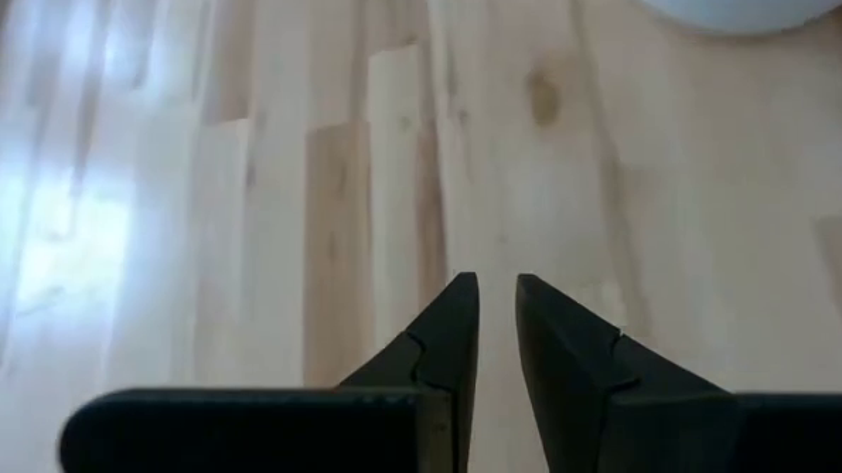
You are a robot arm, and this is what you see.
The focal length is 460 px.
Shift the hand to face the white bowl at (x=722, y=0): how much over and up or down? No need to be exact.
12 cm right, 8 cm up

How far must the jaws travel forward to reach the level of the white bowl at (x=722, y=0)? No need to be exact.
roughly 15 cm

